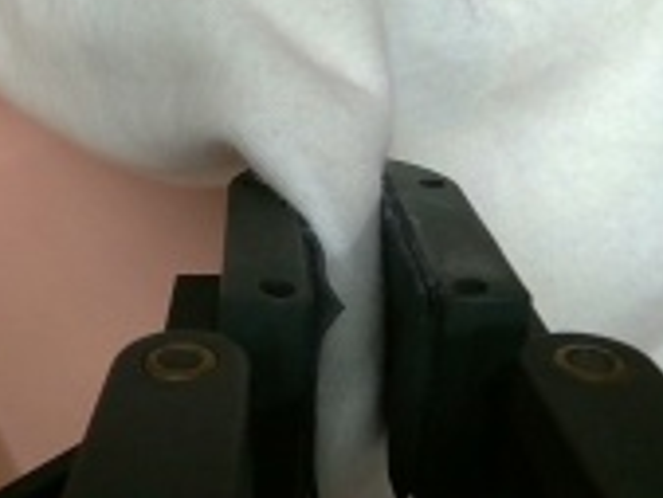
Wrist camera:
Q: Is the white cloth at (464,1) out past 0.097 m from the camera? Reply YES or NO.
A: YES
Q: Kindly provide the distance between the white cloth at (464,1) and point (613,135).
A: Roughly 0.03 m.
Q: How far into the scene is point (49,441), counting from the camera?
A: Close to 0.17 m.
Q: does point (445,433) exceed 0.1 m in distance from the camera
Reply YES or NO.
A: NO
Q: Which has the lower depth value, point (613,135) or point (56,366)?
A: Point (613,135), it seems.
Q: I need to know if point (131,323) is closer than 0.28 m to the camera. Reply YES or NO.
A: YES
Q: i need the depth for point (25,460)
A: I'd estimate 0.17 m.
